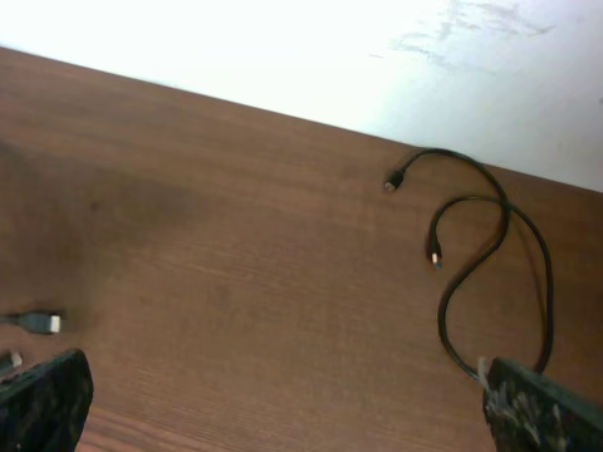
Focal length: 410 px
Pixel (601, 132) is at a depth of 476 millimetres.
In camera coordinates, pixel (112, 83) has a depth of 533 millimetres.
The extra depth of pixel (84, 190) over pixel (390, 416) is 75 millimetres.
